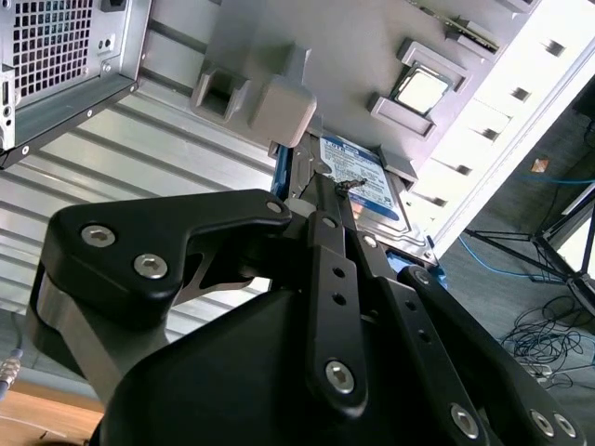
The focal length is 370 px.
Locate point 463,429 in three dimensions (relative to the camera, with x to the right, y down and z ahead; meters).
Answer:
(0.029, 0.036, 0.063)

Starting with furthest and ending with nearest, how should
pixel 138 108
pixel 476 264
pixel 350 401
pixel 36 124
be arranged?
pixel 476 264
pixel 138 108
pixel 36 124
pixel 350 401

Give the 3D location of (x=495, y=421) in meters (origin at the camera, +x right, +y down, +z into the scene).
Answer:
(0.045, 0.045, 0.082)

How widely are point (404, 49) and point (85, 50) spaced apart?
230mm

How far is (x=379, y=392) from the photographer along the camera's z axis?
0.073 metres

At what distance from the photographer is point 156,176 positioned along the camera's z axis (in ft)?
1.207

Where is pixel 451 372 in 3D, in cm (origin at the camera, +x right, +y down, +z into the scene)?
(3.2, 3.2, 7.6)

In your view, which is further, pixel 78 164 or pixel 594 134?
pixel 594 134

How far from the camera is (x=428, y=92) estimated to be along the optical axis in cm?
30.0

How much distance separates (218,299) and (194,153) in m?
0.193

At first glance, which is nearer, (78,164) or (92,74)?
(92,74)

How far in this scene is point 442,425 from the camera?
6.3 cm

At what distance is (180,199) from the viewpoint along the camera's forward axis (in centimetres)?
9.6

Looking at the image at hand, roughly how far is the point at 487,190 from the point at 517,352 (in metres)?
1.688

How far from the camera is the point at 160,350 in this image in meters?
0.063

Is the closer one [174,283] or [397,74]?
[174,283]

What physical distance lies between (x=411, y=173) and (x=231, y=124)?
164mm

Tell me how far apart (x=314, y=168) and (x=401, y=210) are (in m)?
0.067

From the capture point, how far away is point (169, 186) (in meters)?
0.373

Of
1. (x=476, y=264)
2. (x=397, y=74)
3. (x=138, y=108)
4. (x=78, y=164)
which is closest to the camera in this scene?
(x=397, y=74)

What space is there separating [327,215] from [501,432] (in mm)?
74

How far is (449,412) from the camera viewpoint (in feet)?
0.215

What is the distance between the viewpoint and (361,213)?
0.231 m
